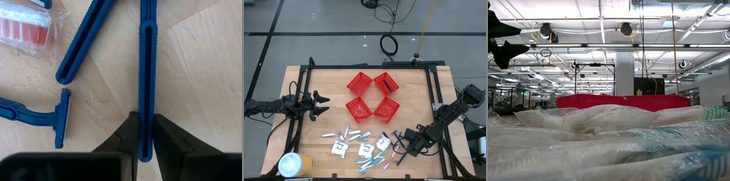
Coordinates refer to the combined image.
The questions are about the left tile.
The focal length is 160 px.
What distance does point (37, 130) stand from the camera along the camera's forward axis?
4.20 inches

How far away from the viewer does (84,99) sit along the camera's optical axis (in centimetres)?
10.0

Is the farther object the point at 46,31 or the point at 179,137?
the point at 46,31

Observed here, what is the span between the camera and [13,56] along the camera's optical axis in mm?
95

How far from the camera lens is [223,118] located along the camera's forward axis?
9.7cm

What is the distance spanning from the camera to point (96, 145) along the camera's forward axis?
0.351ft

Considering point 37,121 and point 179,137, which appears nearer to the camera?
point 179,137

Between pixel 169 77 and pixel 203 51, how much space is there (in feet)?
0.076

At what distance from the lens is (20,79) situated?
0.324 ft

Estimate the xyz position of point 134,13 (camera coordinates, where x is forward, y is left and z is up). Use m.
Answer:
(0.082, -0.007, 0.039)

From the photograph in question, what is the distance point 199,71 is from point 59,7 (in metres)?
0.083

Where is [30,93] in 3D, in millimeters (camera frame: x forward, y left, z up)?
(101, 54, -2)

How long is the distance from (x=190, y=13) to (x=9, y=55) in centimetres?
10.2

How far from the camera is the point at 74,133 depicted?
0.106m

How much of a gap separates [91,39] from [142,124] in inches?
2.12

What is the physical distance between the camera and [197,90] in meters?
0.094

